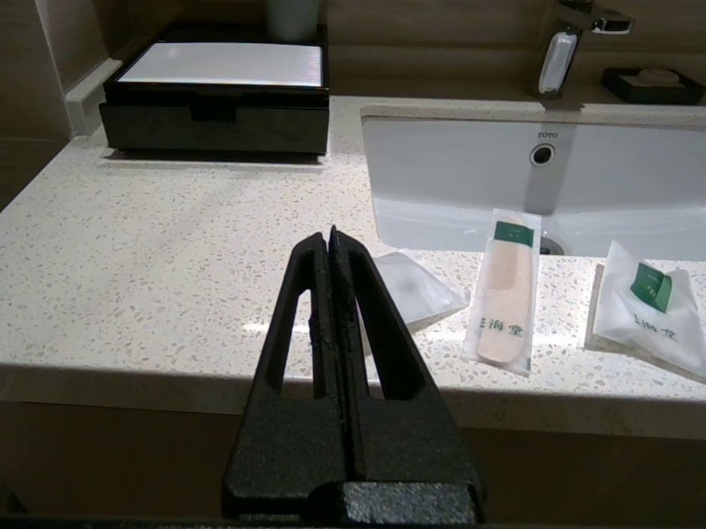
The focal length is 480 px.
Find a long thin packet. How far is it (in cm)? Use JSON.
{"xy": [507, 297], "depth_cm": 31.8}
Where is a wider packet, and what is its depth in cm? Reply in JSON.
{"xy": [648, 312], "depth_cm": 29.2}
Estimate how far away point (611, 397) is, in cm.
26.3
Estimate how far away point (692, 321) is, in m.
0.293
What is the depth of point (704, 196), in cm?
62.6
